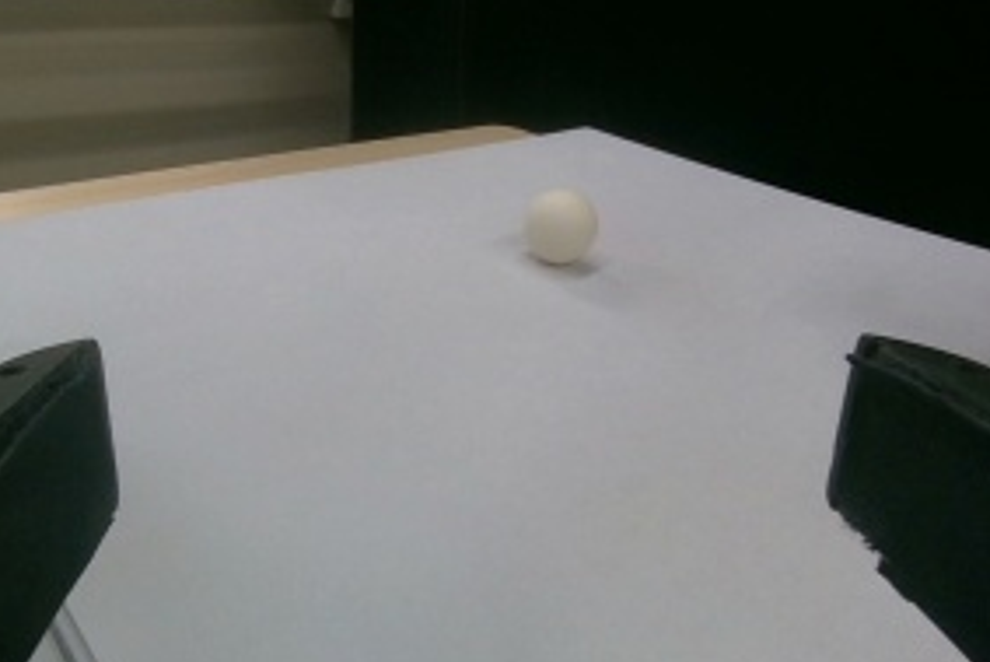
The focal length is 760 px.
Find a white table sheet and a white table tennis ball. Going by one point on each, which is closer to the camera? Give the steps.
White table sheet: pixel (481, 530), depth ≈ 23.1 cm
White table tennis ball: pixel (561, 222), depth ≈ 39.5 cm
Compare the depths: 23.1 < 39.5
Closer: white table sheet
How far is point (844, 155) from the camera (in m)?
0.860
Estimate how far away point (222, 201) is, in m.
0.451
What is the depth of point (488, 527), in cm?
23.3
